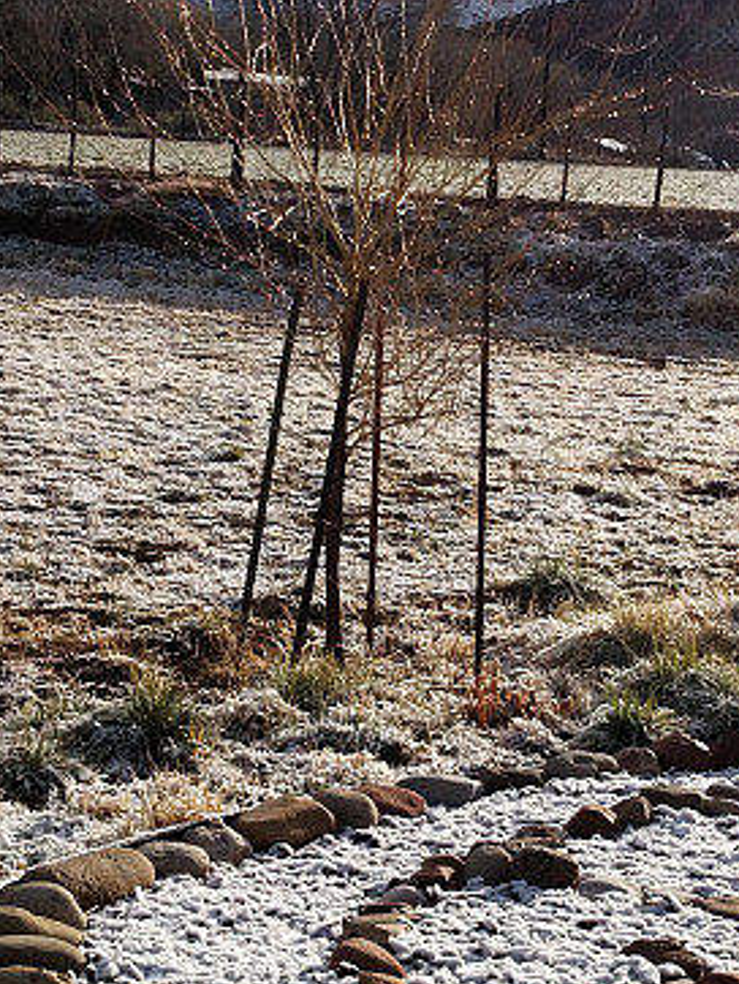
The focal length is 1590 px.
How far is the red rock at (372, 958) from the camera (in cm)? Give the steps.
Opposite edges: (330, 959), (405, 976)
Actual size ≈ 17.6 cm
Size in pixels = sqrt((405 - 330)^2 + (976 - 959)^2) = 77 px
Distance = focal length * actual size / size in pixels = 1590 * 17.6 / 77 = 363.4 cm
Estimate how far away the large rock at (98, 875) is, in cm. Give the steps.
Opposite edges: (32, 880), (138, 851)
Actual size ≈ 28.7 cm
Size in pixels = sqrt((138 - 32)^2 + (880 - 851)^2) = 110 px
Distance = focal length * actual size / size in pixels = 1590 * 28.7 / 110 = 414.8 cm
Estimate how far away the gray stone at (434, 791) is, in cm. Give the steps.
Opposite edges: (397, 782), (480, 795)
Actual size ≈ 27.1 cm
Size in pixels = sqrt((480 - 397)^2 + (795 - 782)^2) = 84 px
Distance = focal length * actual size / size in pixels = 1590 * 27.1 / 84 = 513.0 cm
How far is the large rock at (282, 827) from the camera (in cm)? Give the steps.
Opposite edges: (228, 823), (334, 816)
Actual size ≈ 30.9 cm
Size in pixels = sqrt((334 - 228)^2 + (823 - 816)^2) = 106 px
Distance = focal length * actual size / size in pixels = 1590 * 30.9 / 106 = 463.5 cm
